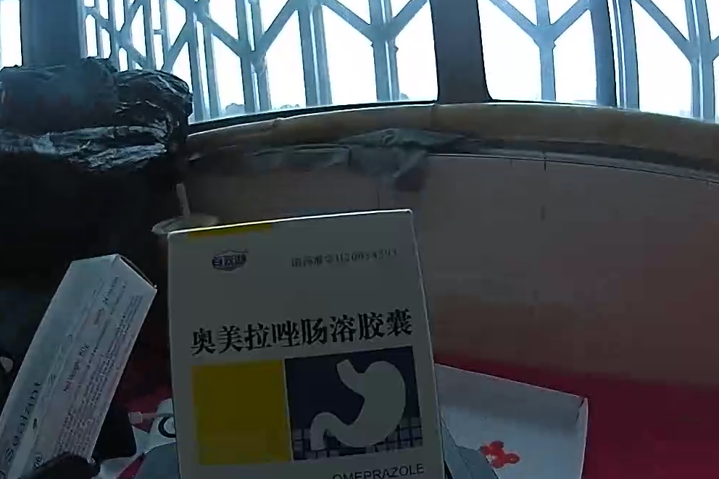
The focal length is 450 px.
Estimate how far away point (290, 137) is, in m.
0.56
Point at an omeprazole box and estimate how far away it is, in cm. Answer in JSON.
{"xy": [300, 339], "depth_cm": 8.4}
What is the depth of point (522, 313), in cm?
47.9
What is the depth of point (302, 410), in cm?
8.1
